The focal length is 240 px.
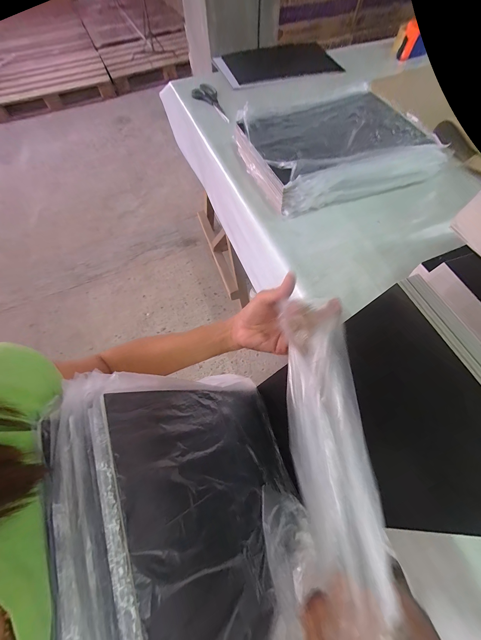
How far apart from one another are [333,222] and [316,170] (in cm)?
10.6

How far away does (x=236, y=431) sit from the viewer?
1.247 feet

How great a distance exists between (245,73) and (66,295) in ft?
4.199

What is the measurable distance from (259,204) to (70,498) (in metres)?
0.578

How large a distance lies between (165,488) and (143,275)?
1300 millimetres

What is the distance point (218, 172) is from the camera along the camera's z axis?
2.315ft

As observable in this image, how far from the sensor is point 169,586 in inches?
7.19

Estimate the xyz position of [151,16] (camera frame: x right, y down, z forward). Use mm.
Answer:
(-581, -1976, 1583)

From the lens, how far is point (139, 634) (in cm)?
15.7

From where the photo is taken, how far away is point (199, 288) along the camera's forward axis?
4.491ft

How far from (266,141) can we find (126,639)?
2.286ft

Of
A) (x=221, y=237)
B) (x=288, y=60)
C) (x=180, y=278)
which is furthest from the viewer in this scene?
(x=180, y=278)

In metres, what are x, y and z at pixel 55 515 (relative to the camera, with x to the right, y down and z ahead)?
(-0.136, 0.144, 0.179)

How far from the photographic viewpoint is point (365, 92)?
1.886 feet

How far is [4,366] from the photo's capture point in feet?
0.688

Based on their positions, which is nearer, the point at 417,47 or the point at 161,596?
the point at 161,596

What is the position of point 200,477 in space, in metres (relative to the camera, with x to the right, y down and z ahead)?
(-0.043, 0.172, 0.265)

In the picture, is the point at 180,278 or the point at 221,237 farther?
the point at 180,278

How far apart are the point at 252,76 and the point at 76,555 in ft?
3.605

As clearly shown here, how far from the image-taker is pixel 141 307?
4.233ft

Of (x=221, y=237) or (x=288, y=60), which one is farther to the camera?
(x=221, y=237)

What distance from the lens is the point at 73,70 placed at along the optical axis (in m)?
1.329

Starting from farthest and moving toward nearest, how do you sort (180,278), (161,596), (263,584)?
(180,278)
(263,584)
(161,596)
